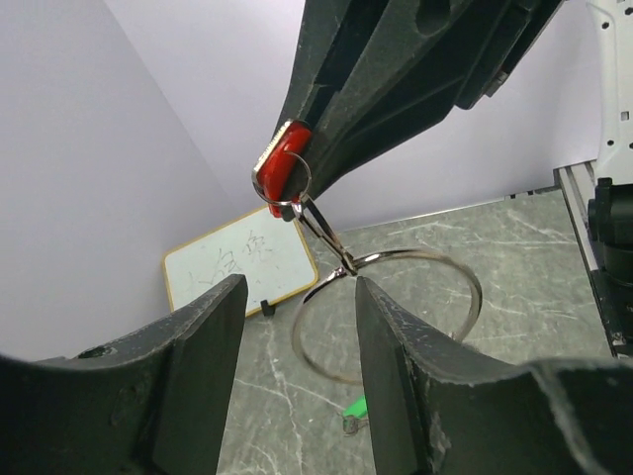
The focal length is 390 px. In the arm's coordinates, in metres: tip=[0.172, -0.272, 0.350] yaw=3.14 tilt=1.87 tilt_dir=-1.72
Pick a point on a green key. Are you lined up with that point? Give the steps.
Green key: at (354, 410)
Going straight down, the gripper lands at: (318, 289)
Error right in the picture: about -0.109 m (measured parallel to the ground, though from here the point appears right of the landing spot)
Error up in the picture: about 0.191 m (measured parallel to the ground, though from here the point appears below the landing spot)
Picture right, in the arm's axes = (cos(yaw), sin(yaw)) = (cos(3.14), sin(3.14)) = (-1.000, 0.002)
Picture up, in the arm's axes = (-sin(yaw), cos(yaw)) = (-0.002, -1.000)
Move = error right * picture right + error up * picture up = -0.109 * (-1.000, 0.002) + 0.191 * (-0.002, -1.000) = (0.109, -0.191) m
Target = tip + move = (0.172, -0.272) + (0.109, -0.191) = (0.281, -0.463) m
Length of the move = sqrt(0.109^2 + (-0.191)^2) = 0.220 m
Lined up (within 0.02 m)? 0.220 >= 0.02, so no
